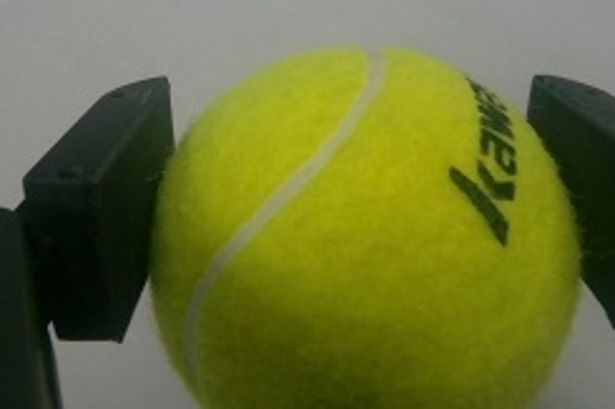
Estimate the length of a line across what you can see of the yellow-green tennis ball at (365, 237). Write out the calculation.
Physical span ~ 6.2 cm
Edges: (154, 237), (576, 237)
Apparent span = 576 - 154 = 422 px
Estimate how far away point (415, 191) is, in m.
0.067
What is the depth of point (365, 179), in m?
0.068
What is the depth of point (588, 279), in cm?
8.4
